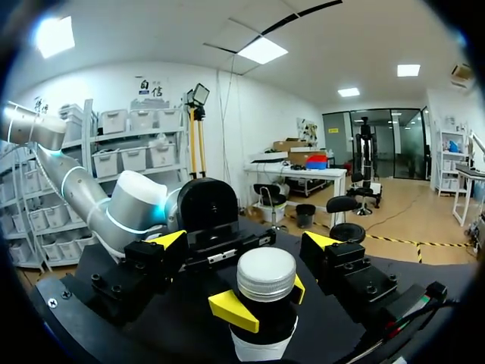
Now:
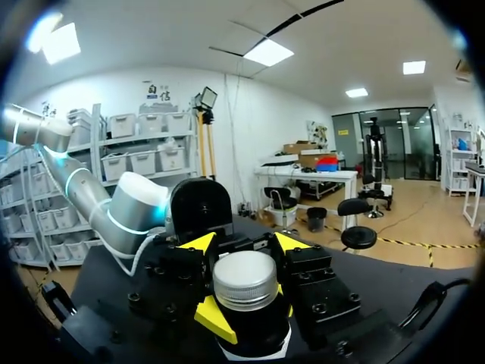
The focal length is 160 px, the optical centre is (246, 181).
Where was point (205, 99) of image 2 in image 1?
[197, 96]
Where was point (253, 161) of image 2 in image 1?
[243, 157]
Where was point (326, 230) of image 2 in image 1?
[315, 226]
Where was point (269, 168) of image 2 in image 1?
[258, 165]
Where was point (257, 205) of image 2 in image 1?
[246, 201]
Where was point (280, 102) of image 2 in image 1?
[271, 100]
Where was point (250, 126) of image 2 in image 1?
[240, 123]
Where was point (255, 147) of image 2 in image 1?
[245, 144]
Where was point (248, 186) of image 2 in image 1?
[238, 182]
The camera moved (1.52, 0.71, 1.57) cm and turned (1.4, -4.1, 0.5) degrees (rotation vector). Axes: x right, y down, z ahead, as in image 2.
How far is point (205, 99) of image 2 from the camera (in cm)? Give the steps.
Same point in image 1: (197, 96)
Lens distortion: too large to triangulate
Estimated depth ≈ 148.5 cm
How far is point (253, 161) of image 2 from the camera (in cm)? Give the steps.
Same point in image 1: (243, 157)
Lens distortion: small
With the camera's turn undone = (243, 157) rotated by (-1.4, 4.1, -0.5) degrees = (254, 161)
Disparity in x = 254 - 253 = 1 px, too small to triangulate
Estimated depth ≈ 273.1 cm
